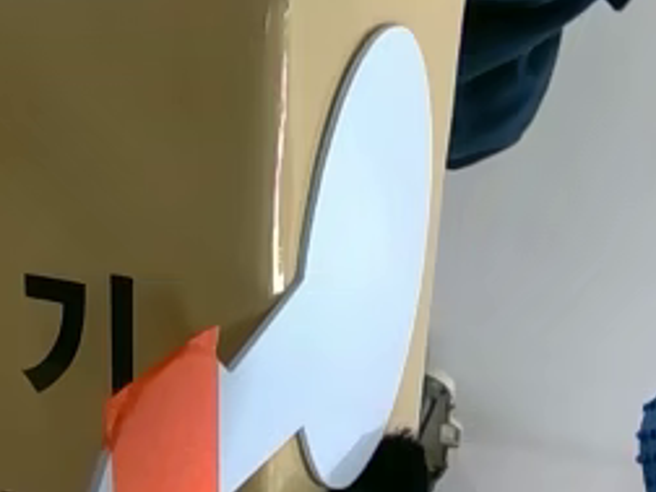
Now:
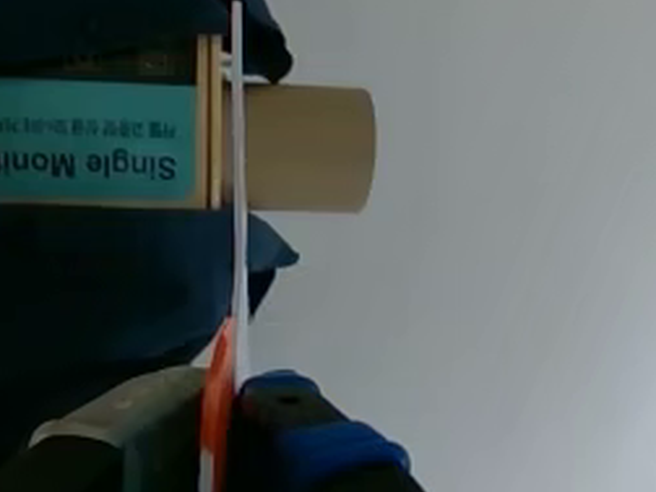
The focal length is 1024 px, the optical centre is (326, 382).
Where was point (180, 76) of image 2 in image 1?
out of view
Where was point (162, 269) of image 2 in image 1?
out of view
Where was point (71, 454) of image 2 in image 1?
on the gripper
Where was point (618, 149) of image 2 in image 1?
out of view
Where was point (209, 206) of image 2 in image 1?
out of view
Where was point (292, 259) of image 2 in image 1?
out of view
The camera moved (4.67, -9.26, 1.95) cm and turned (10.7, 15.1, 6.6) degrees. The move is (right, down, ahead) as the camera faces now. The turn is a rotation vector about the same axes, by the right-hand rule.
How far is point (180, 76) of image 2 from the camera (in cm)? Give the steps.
Match in image 1: out of view, so can't triangulate
Estimated depth ≈ 56.8 cm
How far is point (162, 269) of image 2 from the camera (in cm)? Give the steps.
Match in image 1: out of view, so can't triangulate
Estimated depth ≈ 56.7 cm
